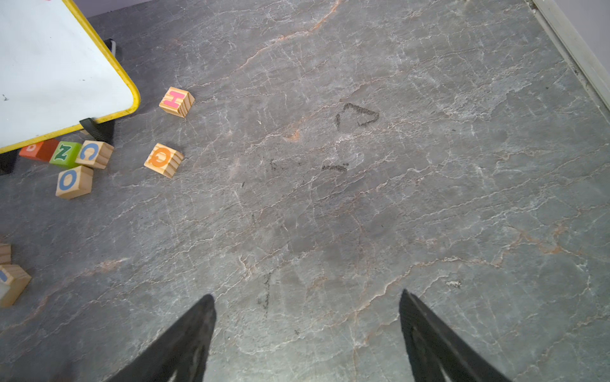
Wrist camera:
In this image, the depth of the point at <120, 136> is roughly 28.3 centimetres.
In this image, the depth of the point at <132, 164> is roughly 26.7 centimetres.
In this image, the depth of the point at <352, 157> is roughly 23.3 centimetres.
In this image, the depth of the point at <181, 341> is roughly 7.2 centimetres.
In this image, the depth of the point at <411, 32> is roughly 27.6 centimetres.
